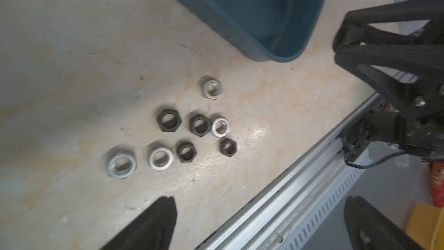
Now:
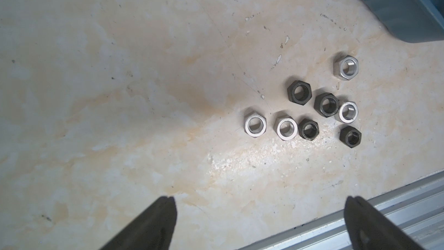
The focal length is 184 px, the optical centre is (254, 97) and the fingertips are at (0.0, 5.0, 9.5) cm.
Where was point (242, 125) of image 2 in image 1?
[106, 170]
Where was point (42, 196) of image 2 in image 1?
out of view
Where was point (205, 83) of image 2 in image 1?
[42, 134]
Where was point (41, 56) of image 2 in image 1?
out of view
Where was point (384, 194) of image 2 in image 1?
[268, 185]
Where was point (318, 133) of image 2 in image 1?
[196, 153]
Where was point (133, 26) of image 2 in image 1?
out of view
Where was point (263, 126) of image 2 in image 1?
[133, 164]
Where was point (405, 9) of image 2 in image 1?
[240, 40]
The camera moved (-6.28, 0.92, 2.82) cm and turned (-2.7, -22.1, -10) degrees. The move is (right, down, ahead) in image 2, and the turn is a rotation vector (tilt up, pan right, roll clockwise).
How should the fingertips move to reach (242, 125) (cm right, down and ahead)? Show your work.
In image 1: (106, 170)
Lens distortion: small
Without the rotation = (106, 170) rotated by (2.7, 22.1, 10) degrees = (193, 131)
Parallax in x = 193 − 242 = -49 px
Pixels from centre = 193 − 254 = -61 px
Depth = (focal length × move right − pixels from centre × move ahead) / parallax = (184 × (-6.28) − (-61) × 2.82) / (-49) = (-1155.52 − (-172.02)) / (-49) = -983.5 / (-49) = 20.1 cm
Right of the camera ≈ -1.3 cm
Down from the camera ≈ 2.9 cm
From the fingertips = (right, down, depth) − fingertips = (-1.3, 2.9, 20.1) − (0.0, 5.0, 9.5) = (-1.3, -2.1, 10.6) cm
Between the fingers? no
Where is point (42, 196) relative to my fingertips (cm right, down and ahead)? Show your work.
In image 1: out of view, so can't triangulate
Depth ≈ 18.4 cm
Right of the camera ≈ -21.3 cm
Down from the camera ≈ 9.3 cm
From the fingertips = (right, down, depth) − fingertips = (-21.3, 9.3, 18.4) − (0.0, 5.0, 9.5) = (-21.3, 4.3, 8.9) cm
Between the fingers? no
